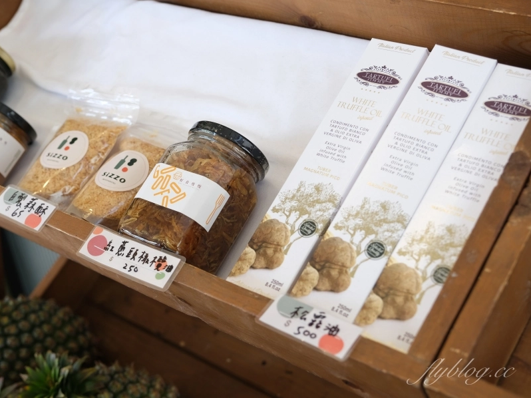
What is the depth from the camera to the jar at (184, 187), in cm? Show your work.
Edges: (235, 131), (163, 249)
Real size across the line of sight: about 12.4 cm
Size in pixels = sqrt((235 - 163)^2 + (249 - 131)^2) = 138 px
Focal length: about 790 px
Depth = focal length * real size / size in pixels = 790 * 12.4 / 138 = 71.0 cm
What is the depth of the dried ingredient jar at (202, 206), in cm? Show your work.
Edges: (237, 132), (165, 250)
Real size across the line of sight: about 12.4 cm
Size in pixels = sqrt((237 - 165)^2 + (250 - 132)^2) = 138 px
Depth = focal length * real size / size in pixels = 790 * 12.4 / 138 = 71.0 cm
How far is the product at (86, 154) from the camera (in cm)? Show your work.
Edges: (120, 95), (56, 205)
Real size across the line of sight: about 13.8 cm
Size in pixels = sqrt((120 - 56)^2 + (205 - 95)^2) = 127 px
Depth = focal length * real size / size in pixels = 790 * 13.8 / 127 = 85.8 cm
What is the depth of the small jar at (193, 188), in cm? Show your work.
Edges: (236, 132), (165, 250)
Real size across the line of sight: about 12.3 cm
Size in pixels = sqrt((236 - 165)^2 + (250 - 132)^2) = 138 px
Depth = focal length * real size / size in pixels = 790 * 12.3 / 138 = 70.4 cm
